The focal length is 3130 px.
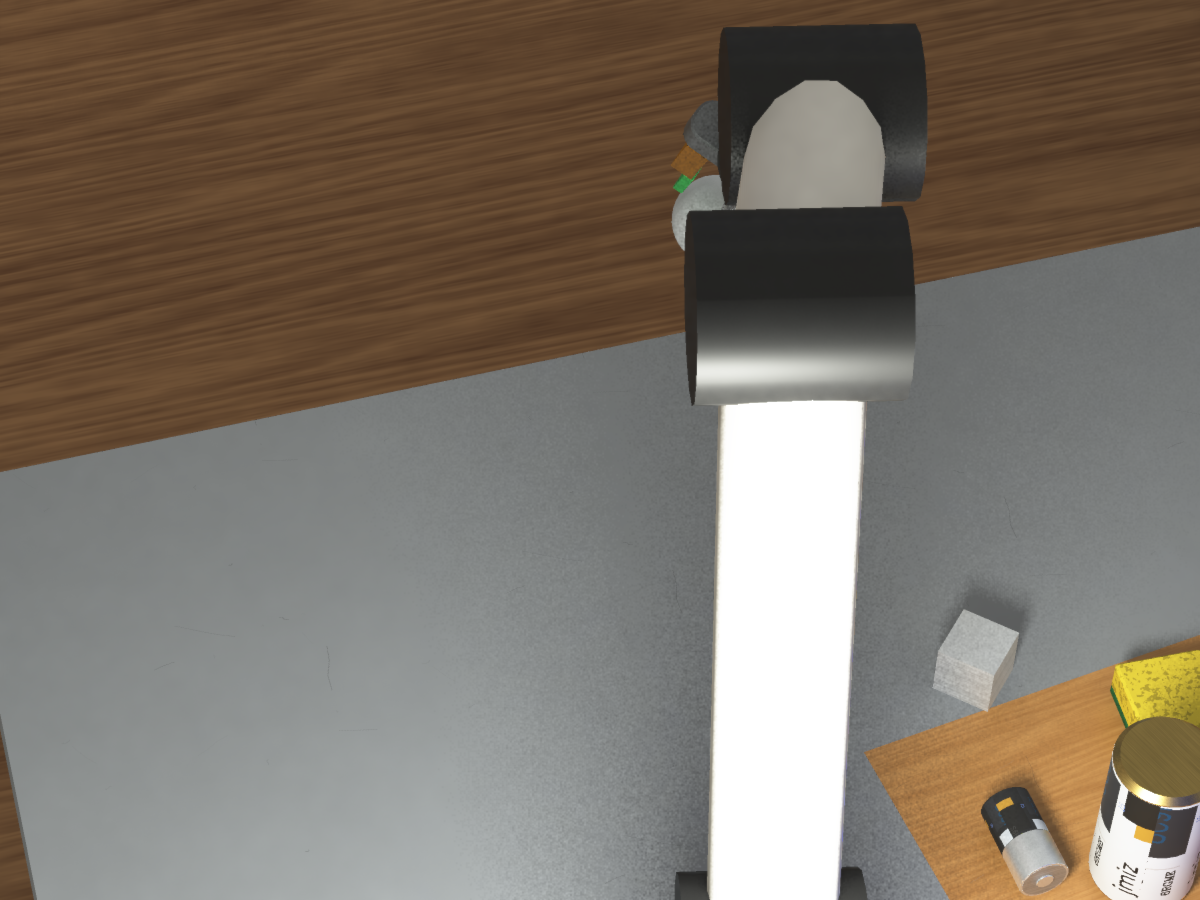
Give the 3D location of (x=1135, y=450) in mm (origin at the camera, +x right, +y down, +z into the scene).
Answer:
(376, 0, 2198)

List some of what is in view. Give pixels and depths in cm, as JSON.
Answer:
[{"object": "cube", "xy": [975, 660], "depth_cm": 202.6}, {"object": "battery", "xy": [1024, 841], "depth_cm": 194.4}]

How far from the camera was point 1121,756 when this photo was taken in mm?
1876

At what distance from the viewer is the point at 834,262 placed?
1429 millimetres

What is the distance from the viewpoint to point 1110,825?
6.252ft

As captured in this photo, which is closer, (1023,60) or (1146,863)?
(1146,863)

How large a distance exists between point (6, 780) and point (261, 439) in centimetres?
68.2

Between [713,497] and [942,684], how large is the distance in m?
0.221

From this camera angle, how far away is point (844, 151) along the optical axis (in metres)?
1.532

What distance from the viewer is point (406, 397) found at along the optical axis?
2224 mm

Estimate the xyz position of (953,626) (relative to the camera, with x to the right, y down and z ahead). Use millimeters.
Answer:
(231, 115, 2044)

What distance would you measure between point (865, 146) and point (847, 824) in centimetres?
58.5

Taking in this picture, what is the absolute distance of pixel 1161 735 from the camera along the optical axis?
188.7cm

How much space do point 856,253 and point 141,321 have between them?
1.768 m

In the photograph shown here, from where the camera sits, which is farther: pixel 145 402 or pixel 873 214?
pixel 145 402

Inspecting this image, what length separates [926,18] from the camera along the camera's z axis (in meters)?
3.409

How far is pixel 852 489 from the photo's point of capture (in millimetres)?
1506

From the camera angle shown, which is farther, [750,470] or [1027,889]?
[1027,889]
